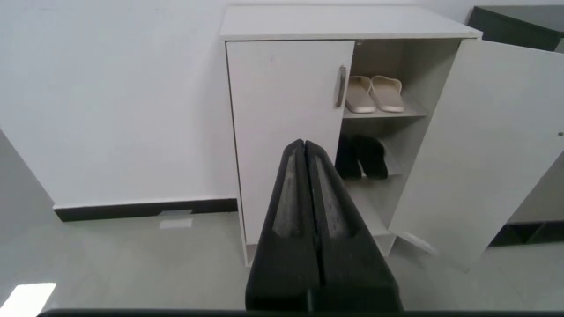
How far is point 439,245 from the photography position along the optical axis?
774 mm

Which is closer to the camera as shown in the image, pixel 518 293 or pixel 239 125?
pixel 239 125

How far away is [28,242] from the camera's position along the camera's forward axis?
957 millimetres

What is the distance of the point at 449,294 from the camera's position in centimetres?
86.1

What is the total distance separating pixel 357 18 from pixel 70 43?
0.655 meters

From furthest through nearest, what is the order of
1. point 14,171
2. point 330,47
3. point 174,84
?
point 14,171, point 174,84, point 330,47

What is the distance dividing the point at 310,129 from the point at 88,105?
60.3 cm

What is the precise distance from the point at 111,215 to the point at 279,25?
35.39 inches

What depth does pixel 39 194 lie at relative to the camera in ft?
3.651

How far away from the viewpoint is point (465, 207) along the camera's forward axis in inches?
26.71

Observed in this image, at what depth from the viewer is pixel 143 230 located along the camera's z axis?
1.002 m

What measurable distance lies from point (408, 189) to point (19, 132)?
107.4cm

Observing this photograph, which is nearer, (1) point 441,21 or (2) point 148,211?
(1) point 441,21

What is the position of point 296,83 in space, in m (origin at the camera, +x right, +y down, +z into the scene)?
(0.030, -0.150, 0.545)

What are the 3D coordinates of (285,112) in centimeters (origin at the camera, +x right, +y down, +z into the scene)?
(0.9, -10.1, 58.1)

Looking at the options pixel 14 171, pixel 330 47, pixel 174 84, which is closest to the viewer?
pixel 330 47

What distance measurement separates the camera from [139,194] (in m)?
0.988

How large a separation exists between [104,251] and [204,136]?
0.517 m

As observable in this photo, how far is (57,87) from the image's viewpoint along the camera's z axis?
72.4 centimetres

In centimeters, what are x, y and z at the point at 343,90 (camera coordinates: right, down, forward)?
(12.1, -14.0, 55.7)

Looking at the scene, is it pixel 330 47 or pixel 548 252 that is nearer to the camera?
pixel 330 47

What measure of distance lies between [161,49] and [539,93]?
0.792 m

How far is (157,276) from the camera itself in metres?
0.878
